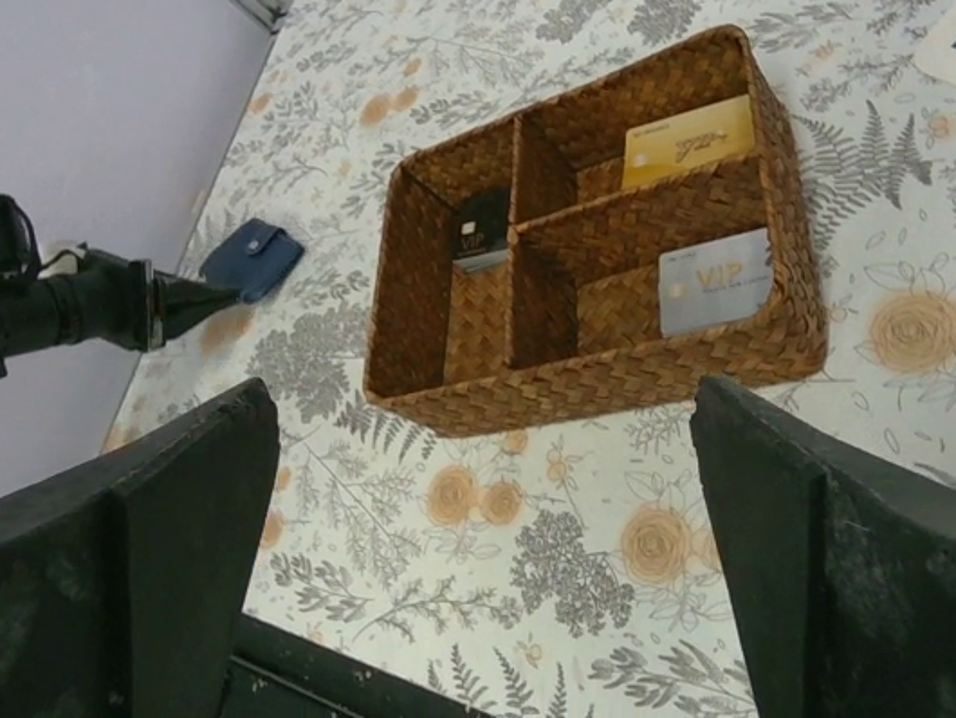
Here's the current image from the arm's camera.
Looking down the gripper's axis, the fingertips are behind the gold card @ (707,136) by 30 cm.
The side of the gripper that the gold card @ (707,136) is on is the right.
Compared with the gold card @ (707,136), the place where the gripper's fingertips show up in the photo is lower.
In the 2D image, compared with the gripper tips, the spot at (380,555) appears lower.
